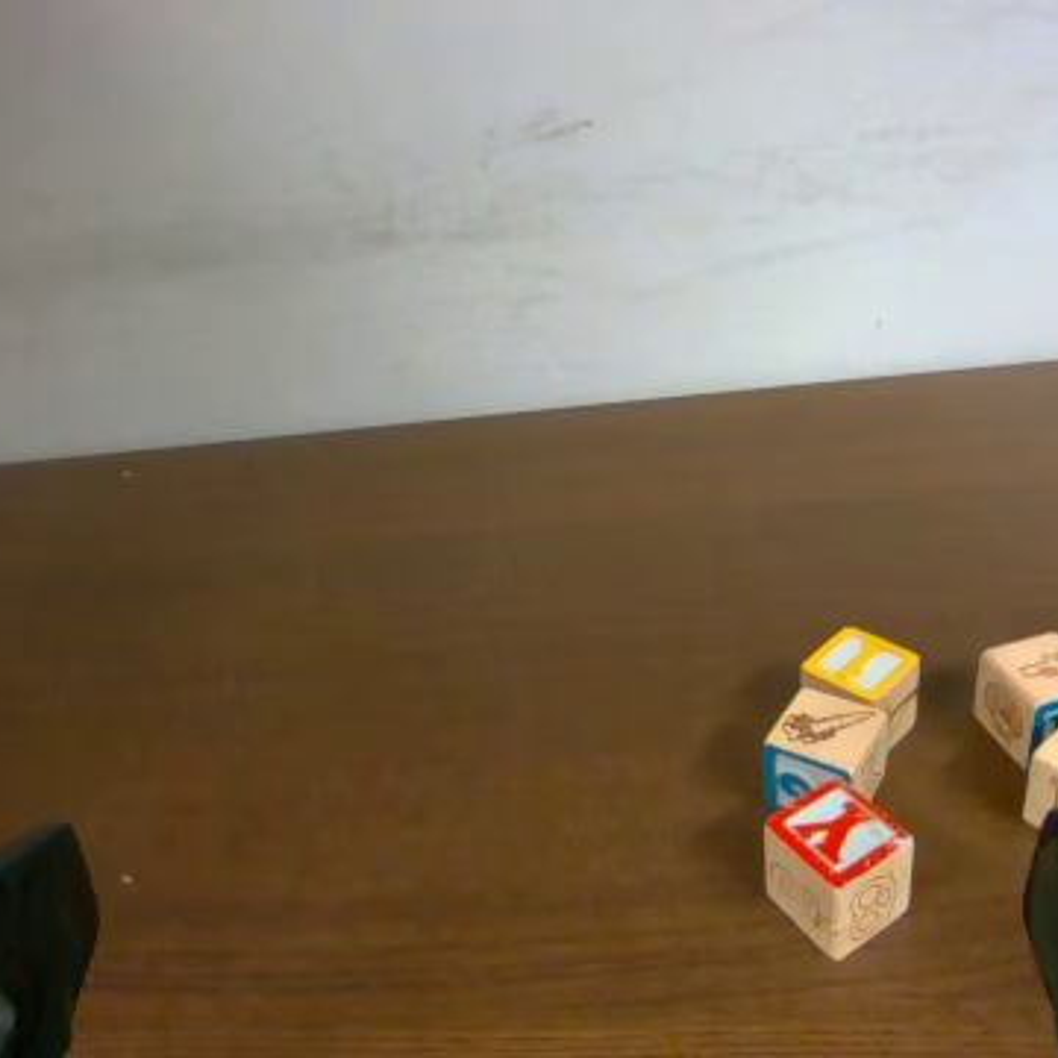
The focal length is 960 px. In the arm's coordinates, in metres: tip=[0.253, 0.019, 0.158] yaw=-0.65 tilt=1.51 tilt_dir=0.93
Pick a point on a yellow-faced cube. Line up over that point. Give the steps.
Yellow-faced cube: pixel (859, 674)
Where the gripper would land: below the image
Error right in the image ≈ 0.082 m
Error up in the image ≈ 0.191 m
Image right, in the arm's axes = (cos(yaw), sin(yaw)) = (cos(-0.65), sin(-0.65)) = (0.796, -0.605)
Image up, in the arm's axes = (-sin(yaw), cos(yaw)) = (0.605, 0.796)
Move = error right × image right + error up × image up = 0.082 × (0.796, -0.605) + 0.191 × (0.605, 0.796) = (0.181, 0.102) m
New position = tip + move = (0.253, 0.019) + (0.181, 0.102) = (0.434, 0.121) m
Distance to move = √(0.181² + 0.102²) = 0.208 m
Lined up before moving (within 0.02 m)? 0.208 ≥ 0.02, so no
